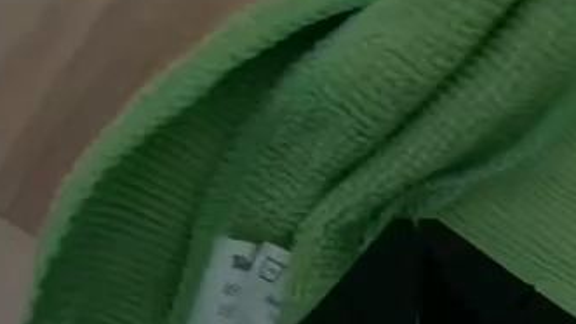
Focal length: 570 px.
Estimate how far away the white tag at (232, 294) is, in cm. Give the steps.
True size ≈ 1.6 cm
Edge pixels: (201, 288), (281, 305)
Apparent size = √((281 - 201)² + (305 - 288)²) = 82 px
Distance = focal length × true size / apparent size = 570 × 1.6 / 82 = 11.1 cm
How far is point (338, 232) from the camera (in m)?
0.110
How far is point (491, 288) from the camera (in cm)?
7.6
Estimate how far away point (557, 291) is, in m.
0.125
